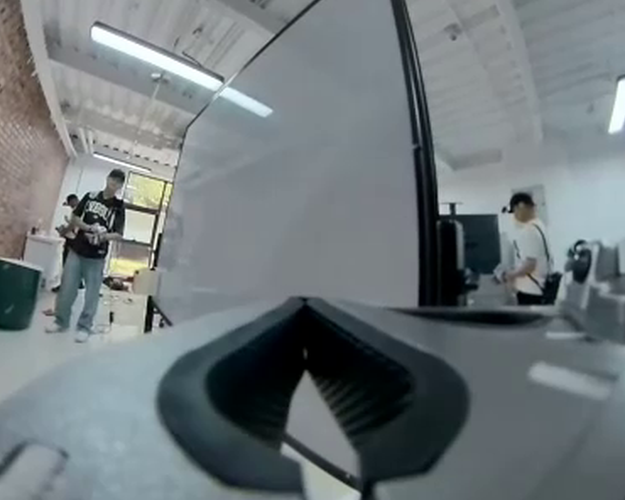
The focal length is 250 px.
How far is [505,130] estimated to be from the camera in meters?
2.554

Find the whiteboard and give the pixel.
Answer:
(298, 168)

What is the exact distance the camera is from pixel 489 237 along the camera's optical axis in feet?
7.798

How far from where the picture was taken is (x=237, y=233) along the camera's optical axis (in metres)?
0.563

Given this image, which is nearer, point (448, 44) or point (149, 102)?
point (448, 44)

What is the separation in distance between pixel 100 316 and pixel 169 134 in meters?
2.611

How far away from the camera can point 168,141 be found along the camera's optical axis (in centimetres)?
309.7

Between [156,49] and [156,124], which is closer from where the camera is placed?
[156,49]

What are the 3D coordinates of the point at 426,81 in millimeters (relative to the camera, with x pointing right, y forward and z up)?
(1085, 1876, 1450)

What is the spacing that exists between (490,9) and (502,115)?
155.6 centimetres

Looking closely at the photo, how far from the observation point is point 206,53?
5.226 ft

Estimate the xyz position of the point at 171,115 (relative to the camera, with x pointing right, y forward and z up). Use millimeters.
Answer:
(-1778, 2572, 1601)

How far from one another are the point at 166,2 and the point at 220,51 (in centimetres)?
60.8

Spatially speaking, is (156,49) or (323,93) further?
(156,49)

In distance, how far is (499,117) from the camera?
2.291m

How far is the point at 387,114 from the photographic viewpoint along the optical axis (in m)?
0.299

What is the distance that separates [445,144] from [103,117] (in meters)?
4.754

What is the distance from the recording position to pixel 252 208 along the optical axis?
52.8cm
